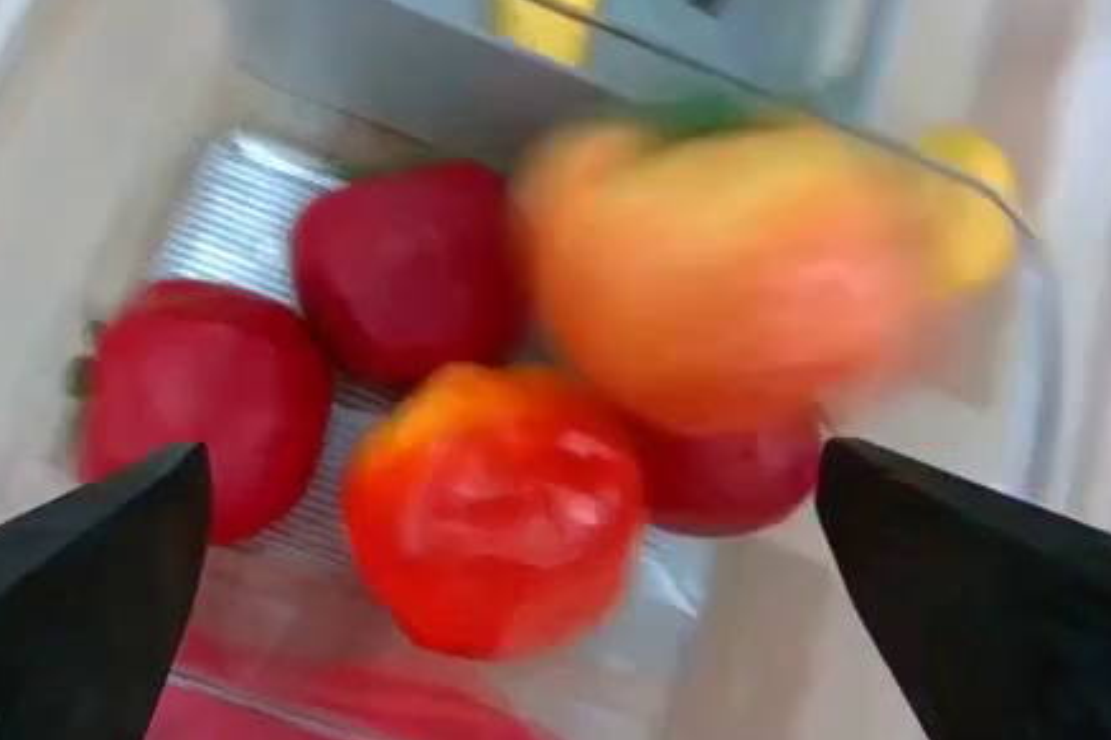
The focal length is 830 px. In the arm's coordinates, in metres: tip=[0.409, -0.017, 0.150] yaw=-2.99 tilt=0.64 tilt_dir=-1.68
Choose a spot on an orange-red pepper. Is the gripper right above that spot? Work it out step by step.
Orange-red pepper: at (491, 486)
Spot straight below the gripper: (422, 515)
Offset right in the image ≈ 0.015 m
Offset up in the image ≈ 0.006 m
Image right, in the arm's axes = (cos(yaw), sin(yaw)) = (cos(-2.99), sin(-2.99)) = (-0.989, -0.151)
Image up, in the arm's axes = (-sin(yaw), cos(yaw)) = (0.151, -0.989)
Move = offset right · image right + offset up · image up = 0.015 · (-0.989, -0.151) + 0.006 · (0.151, -0.989) = (-0.014, -0.008) m
Goal = tip + move = (0.409, -0.017) + (-0.014, -0.008) = (0.395, -0.025) m
Length of the move = √((-0.014)² + (-0.008)²) = 0.016 m
Lined up (within 0.02 m)? 0.016 < 0.02, so yes
